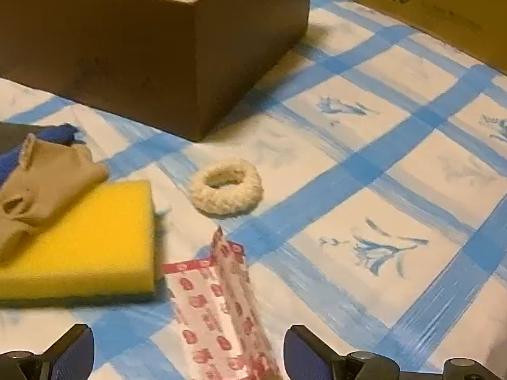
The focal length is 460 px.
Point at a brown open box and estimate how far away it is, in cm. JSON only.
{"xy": [128, 46], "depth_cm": 32.1}
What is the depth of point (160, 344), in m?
0.243
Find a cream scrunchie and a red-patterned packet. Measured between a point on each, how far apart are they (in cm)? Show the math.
Cream scrunchie: at (226, 186), depth ≈ 31.8 cm
Red-patterned packet: at (221, 321), depth ≈ 25.0 cm
Offset in the image plane ≈ 8.1 cm
Depth offset = 31.8 - 25.0 = 6.8 cm
Straight-line distance = √(offset in the image plane² + depth offset²) = √(8.1² + 6.8²) = 10.6 cm
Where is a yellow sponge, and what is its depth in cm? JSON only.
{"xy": [81, 254], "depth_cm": 24.7}
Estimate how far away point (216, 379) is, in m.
0.227
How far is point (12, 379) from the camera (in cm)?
8.2
